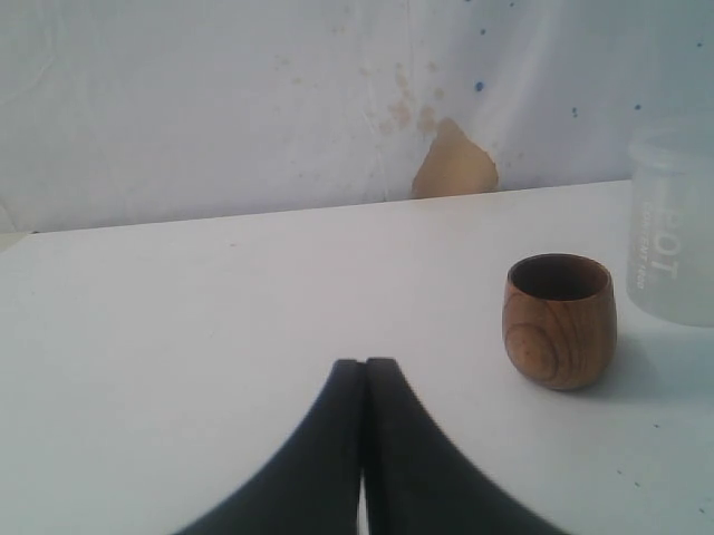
Okay, point x=652, y=315 versus point x=589, y=151: which one's closer to the camera? Between point x=589, y=151 and point x=652, y=315, the nearer to the camera turns out to be point x=652, y=315.
How far away does point x=138, y=240 sit from the point where this was shot? The camera sees point x=138, y=240 at a depth of 72.0 cm.
What distance is point x=343, y=246 from the camera at? Seen from the camera, point x=343, y=246 lies at a depth of 61.9 cm.
Estimate the camera's range to point x=307, y=349. Point x=307, y=349 sits 45.8 cm from the camera.
Checking: how far is point x=183, y=240 from my camera right now? The depth of point x=183, y=240 is 69.8 cm.
How far is point x=134, y=430 from me, looking through this camera? The distance between the camera and point x=134, y=430 comes out to 40.5 cm.
Estimate the real-world distance between point x=183, y=240 and point x=138, y=240. Going straight from point x=183, y=240 to point x=138, y=240 covers 6.8 cm.
